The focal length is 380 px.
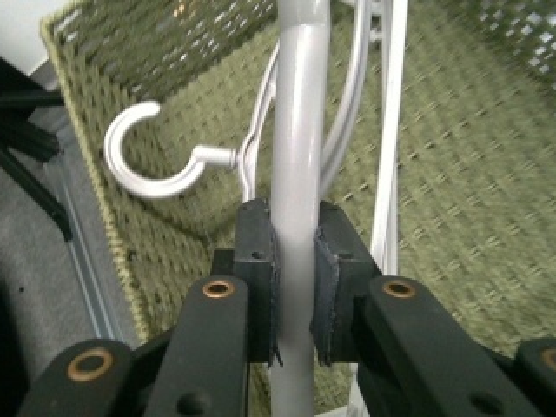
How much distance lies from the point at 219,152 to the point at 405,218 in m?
0.13

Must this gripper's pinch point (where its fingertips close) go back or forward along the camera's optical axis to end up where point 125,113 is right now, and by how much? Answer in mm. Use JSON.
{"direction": "forward", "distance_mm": 117}

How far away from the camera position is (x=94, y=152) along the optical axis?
20.9 centimetres

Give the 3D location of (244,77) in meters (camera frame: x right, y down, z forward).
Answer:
(-0.030, -0.113, 0.323)

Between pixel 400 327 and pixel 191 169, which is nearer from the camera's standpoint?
pixel 400 327

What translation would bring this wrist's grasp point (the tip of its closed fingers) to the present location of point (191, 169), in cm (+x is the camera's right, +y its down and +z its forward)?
(-5.5, -3.2, 11.8)

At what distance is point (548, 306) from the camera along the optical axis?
220mm

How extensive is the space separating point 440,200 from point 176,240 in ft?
0.57

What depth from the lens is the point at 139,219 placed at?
21.4 cm

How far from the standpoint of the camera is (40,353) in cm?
102.9

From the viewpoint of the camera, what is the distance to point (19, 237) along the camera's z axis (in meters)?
1.17

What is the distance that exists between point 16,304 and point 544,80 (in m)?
1.35

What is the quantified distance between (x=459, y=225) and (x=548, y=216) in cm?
4.6

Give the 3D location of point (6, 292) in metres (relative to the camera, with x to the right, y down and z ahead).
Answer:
(-0.866, 0.268, 1.128)

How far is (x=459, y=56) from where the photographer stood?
274 millimetres

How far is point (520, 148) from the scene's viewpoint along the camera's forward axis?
0.807 ft

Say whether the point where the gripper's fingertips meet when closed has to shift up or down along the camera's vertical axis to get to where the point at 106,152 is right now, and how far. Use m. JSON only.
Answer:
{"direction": "up", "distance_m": 0.041}

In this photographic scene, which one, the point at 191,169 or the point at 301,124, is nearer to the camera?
the point at 301,124

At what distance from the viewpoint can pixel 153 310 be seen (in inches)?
6.83

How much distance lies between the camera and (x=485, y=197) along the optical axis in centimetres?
24.4

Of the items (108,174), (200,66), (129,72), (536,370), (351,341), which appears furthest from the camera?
(200,66)

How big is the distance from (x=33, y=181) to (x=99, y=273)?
349 millimetres

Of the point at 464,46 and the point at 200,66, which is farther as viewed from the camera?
the point at 200,66

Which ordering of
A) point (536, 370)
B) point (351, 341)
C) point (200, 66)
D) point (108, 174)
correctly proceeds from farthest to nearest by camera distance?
point (200, 66)
point (108, 174)
point (351, 341)
point (536, 370)

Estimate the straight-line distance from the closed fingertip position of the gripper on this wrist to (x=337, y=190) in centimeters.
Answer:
16.7

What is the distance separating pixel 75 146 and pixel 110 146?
115.5 cm

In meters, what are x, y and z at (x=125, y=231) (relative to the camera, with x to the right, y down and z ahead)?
(-0.080, 0.012, 0.191)
